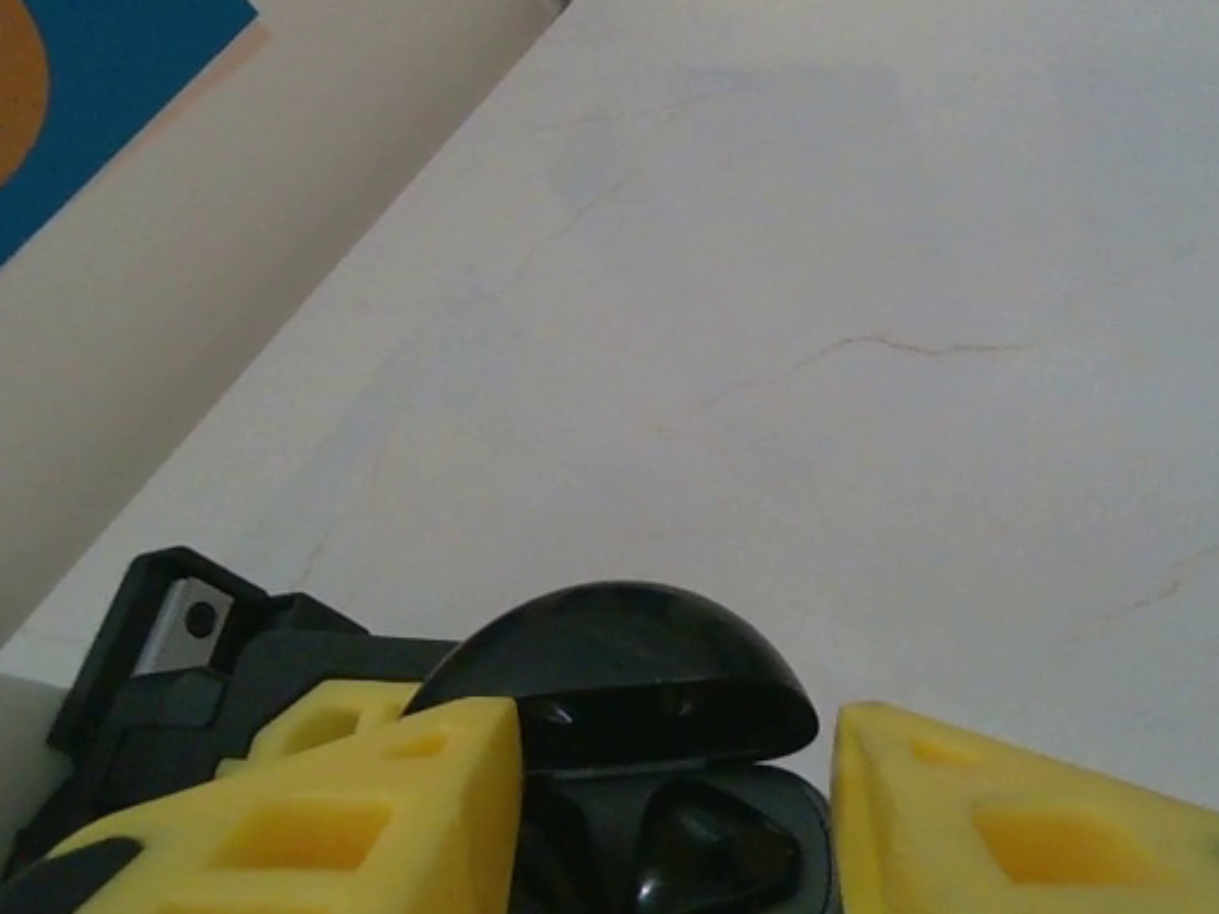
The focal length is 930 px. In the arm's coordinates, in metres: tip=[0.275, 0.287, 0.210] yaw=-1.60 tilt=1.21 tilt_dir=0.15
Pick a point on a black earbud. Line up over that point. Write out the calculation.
Black earbud: pixel (716, 863)
Where the gripper would land: (676, 745)
Offset right in the image ≈ 0.002 m
Offset up in the image ≈ -0.011 m
Image right, in the arm's axes = (cos(yaw), sin(yaw)) = (cos(-1.60), sin(-1.60)) = (-0.029, -1.000)
Image up, in the arm's axes = (-sin(yaw), cos(yaw)) = (1.000, -0.029)
Move = offset right × image right + offset up × image up = 0.002 × (-0.029, -1.000) + (-0.011) × (1.000, -0.029) = (-0.011, -0.002) m
Target = tip + move = (0.275, 0.287) + (-0.011, -0.002) = (0.264, 0.285) m
Distance to move = √((-0.011)² + (-0.002)²) = 0.011 m
Lined up before moving (within 0.02 m)? 0.011 < 0.02, so yes
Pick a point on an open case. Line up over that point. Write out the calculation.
Open case: pixel (622, 674)
Where the gripper would land: (676, 745)
Offset right in the image ≈ -0.002 m
Offset up in the image ≈ 0.004 m
Image right, in the arm's axes = (cos(yaw), sin(yaw)) = (cos(-1.60), sin(-1.60)) = (-0.029, -1.000)
Image up, in the arm's axes = (-sin(yaw), cos(yaw)) = (1.000, -0.029)
Move = offset right × image right + offset up × image up = -0.002 × (-0.029, -1.000) + 0.004 × (1.000, -0.029) = (0.004, 0.002) m
Target = tip + move = (0.275, 0.287) + (0.004, 0.002) = (0.279, 0.289) m
Distance to move = √(0.004² + 0.002²) = 0.004 m
Lined up before moving (within 0.02 m)? 0.004 < 0.02, so yes
